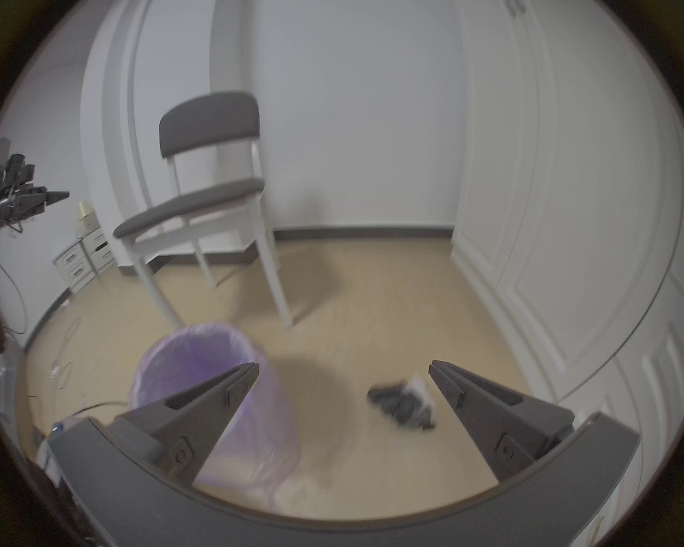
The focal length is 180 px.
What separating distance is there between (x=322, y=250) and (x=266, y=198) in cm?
45.4

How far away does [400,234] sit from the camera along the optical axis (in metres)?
1.078

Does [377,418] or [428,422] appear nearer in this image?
[428,422]

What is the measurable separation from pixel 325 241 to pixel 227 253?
56.7 centimetres

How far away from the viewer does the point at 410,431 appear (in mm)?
308

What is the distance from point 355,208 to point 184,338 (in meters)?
0.963

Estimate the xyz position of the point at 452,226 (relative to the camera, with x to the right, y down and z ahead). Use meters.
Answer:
(0.684, -0.290, 1.010)

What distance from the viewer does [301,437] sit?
314 mm

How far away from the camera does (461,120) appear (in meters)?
0.665

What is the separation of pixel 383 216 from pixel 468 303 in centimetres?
64.7

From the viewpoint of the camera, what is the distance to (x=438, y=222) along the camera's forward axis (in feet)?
3.300

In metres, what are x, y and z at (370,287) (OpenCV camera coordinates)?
(0.116, 0.056, 0.729)

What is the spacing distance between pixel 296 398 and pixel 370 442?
0.655 feet

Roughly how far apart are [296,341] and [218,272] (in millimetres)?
667

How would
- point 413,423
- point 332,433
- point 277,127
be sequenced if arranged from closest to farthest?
point 413,423 → point 332,433 → point 277,127

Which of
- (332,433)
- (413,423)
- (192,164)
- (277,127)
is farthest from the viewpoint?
(277,127)

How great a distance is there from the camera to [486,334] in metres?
0.486

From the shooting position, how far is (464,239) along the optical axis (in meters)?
0.712

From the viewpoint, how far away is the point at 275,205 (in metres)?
1.023

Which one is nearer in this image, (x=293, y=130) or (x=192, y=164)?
(x=192, y=164)

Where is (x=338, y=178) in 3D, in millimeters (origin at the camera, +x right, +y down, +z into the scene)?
(-17, -507, 918)

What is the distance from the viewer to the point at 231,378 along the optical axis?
0.226ft

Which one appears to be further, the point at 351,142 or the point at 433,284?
the point at 351,142
